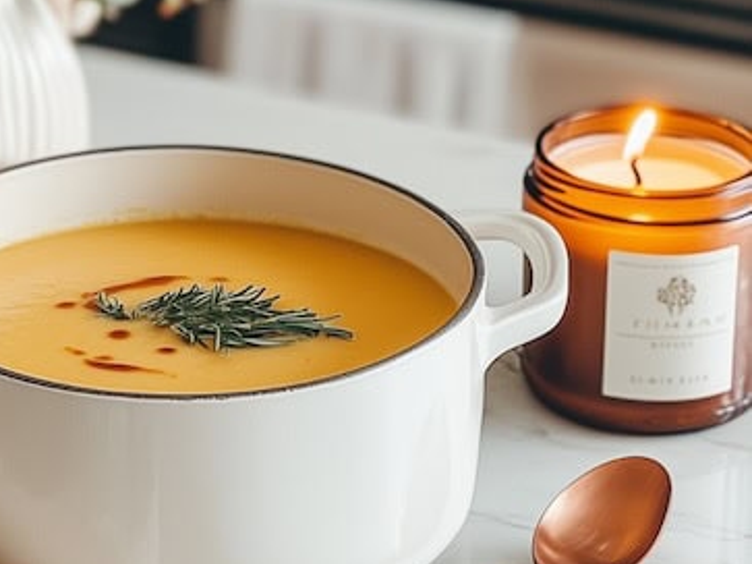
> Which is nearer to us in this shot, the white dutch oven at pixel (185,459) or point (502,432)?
the white dutch oven at pixel (185,459)
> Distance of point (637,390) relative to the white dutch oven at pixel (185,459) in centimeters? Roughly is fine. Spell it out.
twenty-six centimetres
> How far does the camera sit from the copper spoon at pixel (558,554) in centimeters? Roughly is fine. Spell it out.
one hundred twenty-six centimetres
